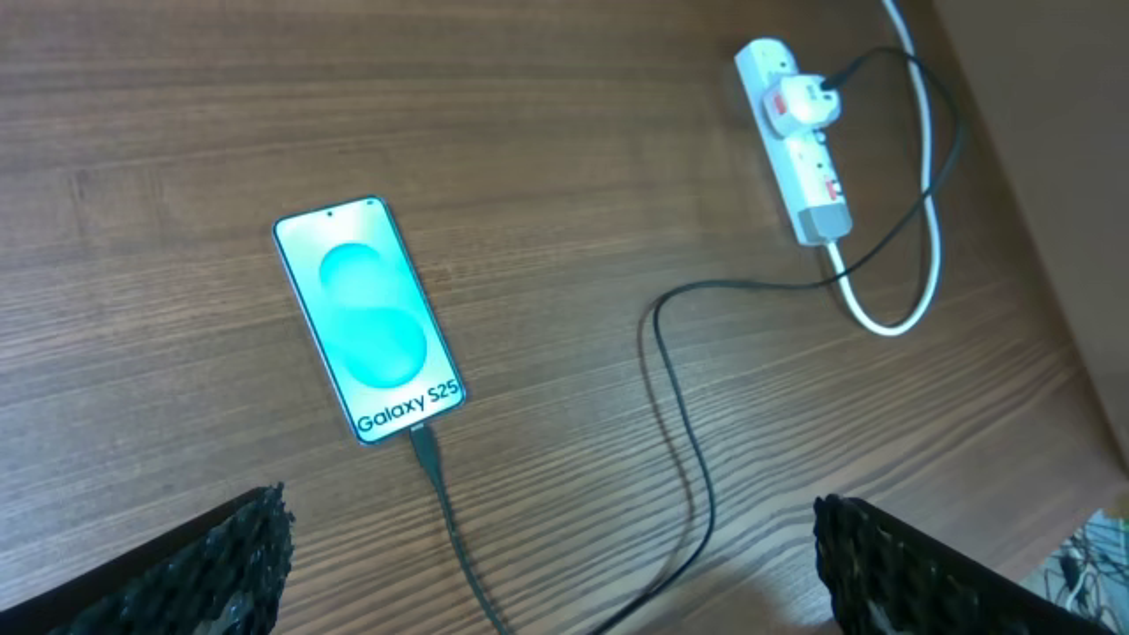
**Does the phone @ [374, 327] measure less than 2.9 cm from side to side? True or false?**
False

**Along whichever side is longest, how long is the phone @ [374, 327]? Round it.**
About 0.14 m

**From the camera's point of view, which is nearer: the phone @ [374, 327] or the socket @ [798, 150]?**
The phone

